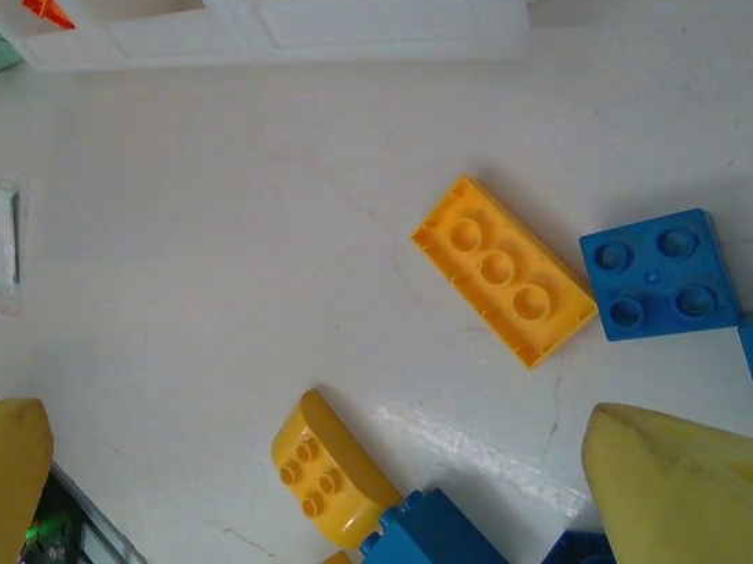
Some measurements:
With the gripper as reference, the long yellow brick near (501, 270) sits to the right.
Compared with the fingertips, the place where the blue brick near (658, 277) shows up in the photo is higher.
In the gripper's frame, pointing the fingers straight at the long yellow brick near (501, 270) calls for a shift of 0.06 metres right and 0.02 metres down.
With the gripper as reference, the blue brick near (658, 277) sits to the right.
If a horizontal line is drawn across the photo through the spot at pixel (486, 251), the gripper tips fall below it.
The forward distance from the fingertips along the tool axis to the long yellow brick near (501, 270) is 0.09 metres.
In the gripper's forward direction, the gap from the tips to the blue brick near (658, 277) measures 0.06 metres.
